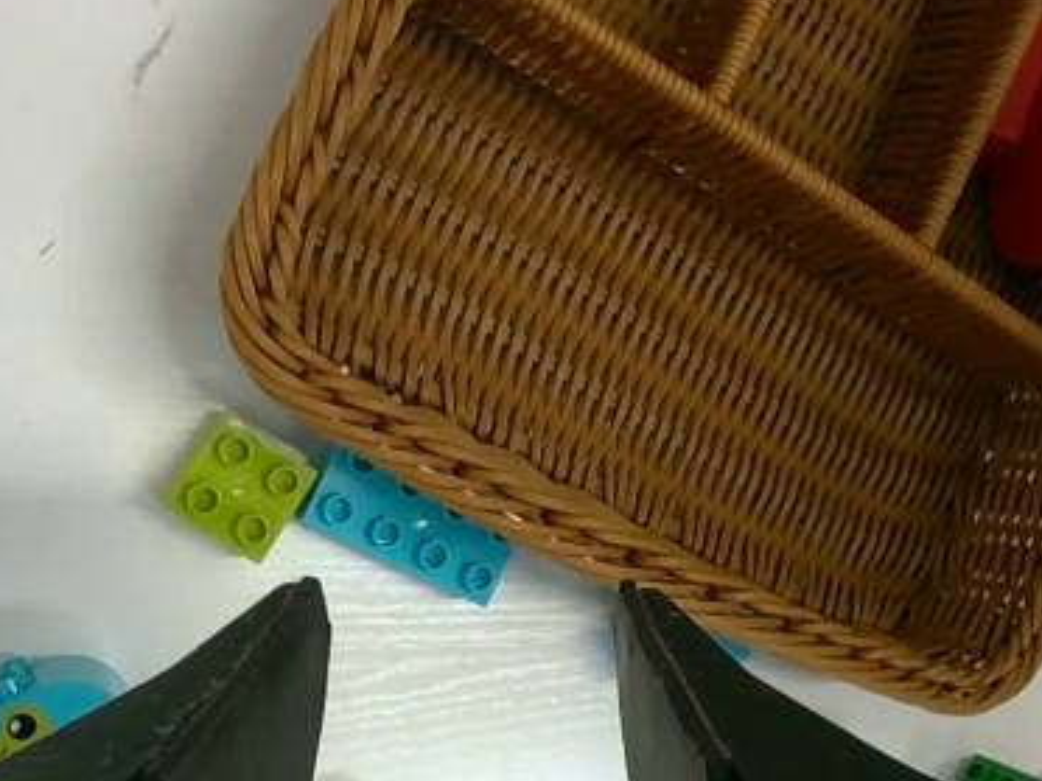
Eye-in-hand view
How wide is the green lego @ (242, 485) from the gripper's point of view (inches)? About 1.2 inches across.
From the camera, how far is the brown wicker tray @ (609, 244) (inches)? Close to 13.9 inches.
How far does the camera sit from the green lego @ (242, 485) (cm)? About 30.5 centimeters.
